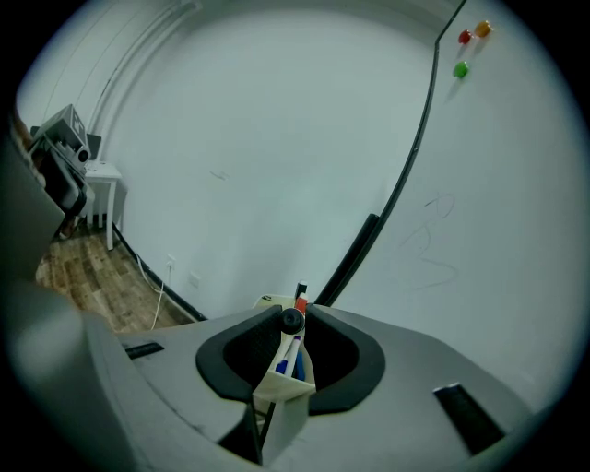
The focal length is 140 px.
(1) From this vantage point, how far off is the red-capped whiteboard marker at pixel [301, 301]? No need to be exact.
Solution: Approx. 7 inches
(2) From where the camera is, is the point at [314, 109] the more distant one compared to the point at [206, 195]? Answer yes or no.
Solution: No
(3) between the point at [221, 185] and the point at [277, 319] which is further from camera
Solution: The point at [221, 185]
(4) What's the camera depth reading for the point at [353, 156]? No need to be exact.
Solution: Approx. 22 inches
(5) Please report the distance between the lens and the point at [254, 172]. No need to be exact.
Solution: Approx. 24 inches
